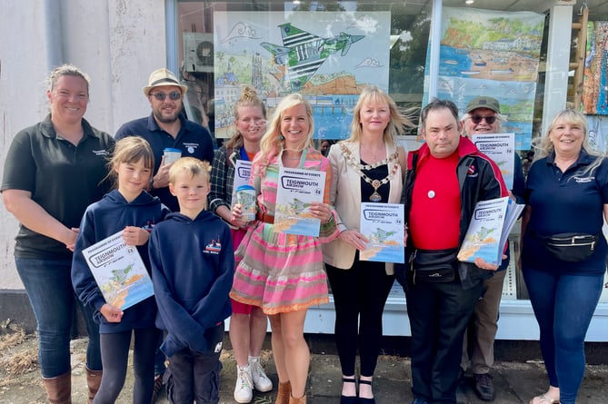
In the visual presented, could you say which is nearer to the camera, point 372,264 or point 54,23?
point 372,264

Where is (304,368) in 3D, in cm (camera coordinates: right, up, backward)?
(0, -101, -261)

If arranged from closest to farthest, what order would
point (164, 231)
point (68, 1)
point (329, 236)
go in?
point (164, 231)
point (329, 236)
point (68, 1)

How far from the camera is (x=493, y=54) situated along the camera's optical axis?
395cm

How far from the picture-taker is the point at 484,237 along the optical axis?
2.38 metres

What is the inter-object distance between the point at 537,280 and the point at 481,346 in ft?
2.25

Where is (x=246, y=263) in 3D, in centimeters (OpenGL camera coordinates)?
(-34, -37, -259)

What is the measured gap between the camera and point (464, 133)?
9.97 feet

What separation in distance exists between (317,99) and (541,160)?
199 centimetres

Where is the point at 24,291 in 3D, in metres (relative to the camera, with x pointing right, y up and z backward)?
(-2.61, -0.84, -4.02)

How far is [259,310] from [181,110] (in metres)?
1.50

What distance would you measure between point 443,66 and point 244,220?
2554 mm

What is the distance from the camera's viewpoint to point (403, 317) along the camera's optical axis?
3811 millimetres

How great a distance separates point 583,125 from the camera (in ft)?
8.59

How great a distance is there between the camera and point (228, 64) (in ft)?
13.1

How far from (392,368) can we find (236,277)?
1.80 metres

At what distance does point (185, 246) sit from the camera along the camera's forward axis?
221 centimetres

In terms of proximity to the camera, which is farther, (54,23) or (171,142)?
(54,23)

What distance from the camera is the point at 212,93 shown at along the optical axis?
4.02m

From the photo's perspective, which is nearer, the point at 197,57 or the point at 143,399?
the point at 143,399

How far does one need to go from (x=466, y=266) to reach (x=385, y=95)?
3.68 feet

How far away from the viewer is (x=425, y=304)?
2.70 meters

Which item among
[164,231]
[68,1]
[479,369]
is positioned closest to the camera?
[164,231]
